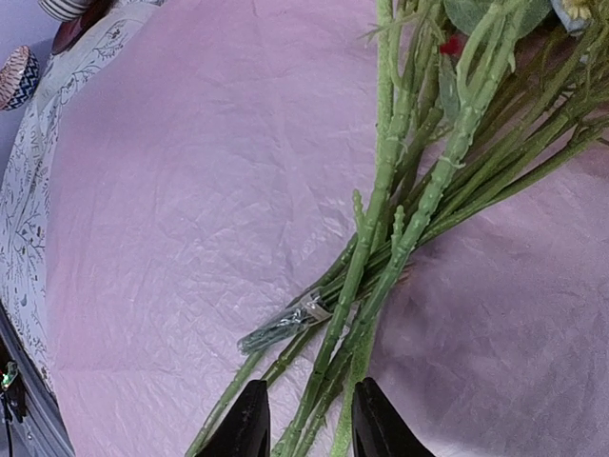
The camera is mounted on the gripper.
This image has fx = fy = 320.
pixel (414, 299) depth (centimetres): 12
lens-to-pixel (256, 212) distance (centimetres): 15
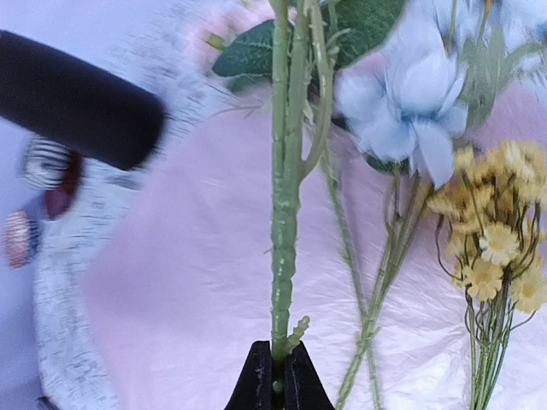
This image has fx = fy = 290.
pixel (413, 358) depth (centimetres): 16
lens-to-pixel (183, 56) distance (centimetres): 32
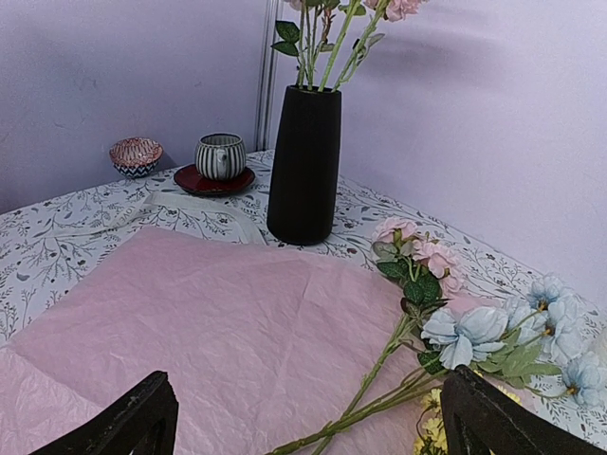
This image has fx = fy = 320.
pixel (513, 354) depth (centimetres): 25
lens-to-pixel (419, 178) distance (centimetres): 60
